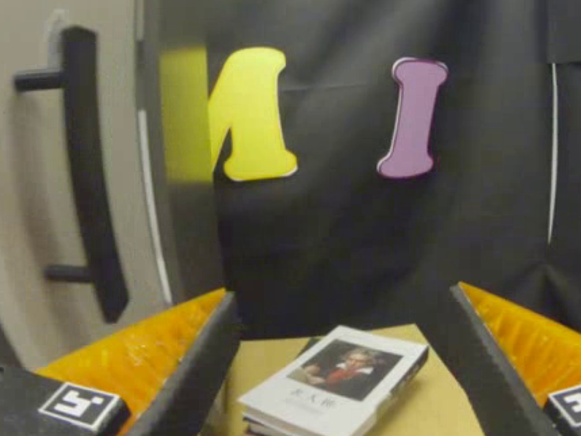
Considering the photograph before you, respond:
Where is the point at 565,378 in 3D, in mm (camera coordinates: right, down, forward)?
(65, 51, 86)

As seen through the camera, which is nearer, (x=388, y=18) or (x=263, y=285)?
(x=388, y=18)

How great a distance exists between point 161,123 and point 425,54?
70.7 cm

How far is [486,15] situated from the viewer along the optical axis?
2.645 feet

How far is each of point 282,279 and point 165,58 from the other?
0.739 meters

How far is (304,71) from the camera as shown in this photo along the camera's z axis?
86.5 centimetres

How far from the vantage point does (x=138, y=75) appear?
340mm

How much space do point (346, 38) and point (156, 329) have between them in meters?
0.871

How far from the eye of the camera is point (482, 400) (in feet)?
0.343

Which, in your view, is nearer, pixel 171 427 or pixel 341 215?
pixel 171 427

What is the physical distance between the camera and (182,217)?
44.4cm

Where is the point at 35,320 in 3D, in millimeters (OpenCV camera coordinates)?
(-112, 58, 164)

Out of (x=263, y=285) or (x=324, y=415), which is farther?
(x=263, y=285)

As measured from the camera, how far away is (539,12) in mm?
769

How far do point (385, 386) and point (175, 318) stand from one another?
1.727 feet

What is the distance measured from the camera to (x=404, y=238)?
999 millimetres

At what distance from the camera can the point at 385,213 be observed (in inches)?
38.38

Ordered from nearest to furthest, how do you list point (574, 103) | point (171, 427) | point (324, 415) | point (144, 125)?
point (171, 427), point (144, 125), point (324, 415), point (574, 103)

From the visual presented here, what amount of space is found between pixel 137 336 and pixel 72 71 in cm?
11.2

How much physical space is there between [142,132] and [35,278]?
225mm

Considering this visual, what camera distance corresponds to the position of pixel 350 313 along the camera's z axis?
1.067 meters

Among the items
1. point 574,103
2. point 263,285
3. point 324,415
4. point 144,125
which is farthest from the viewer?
point 263,285

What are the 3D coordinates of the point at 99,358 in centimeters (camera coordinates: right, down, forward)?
(-5.3, 4.7, 10.9)
